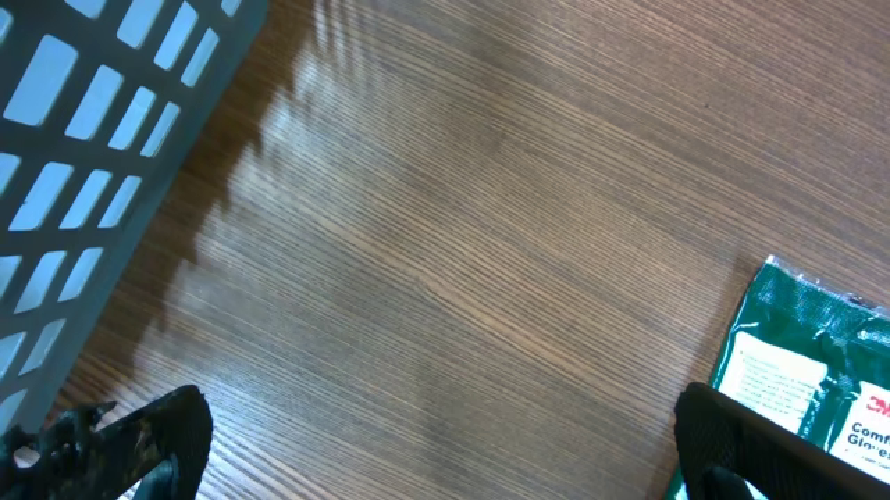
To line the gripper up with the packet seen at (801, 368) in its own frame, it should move 0.20 m right and 0.10 m down.
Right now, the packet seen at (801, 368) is 0.25 m from the gripper tips.
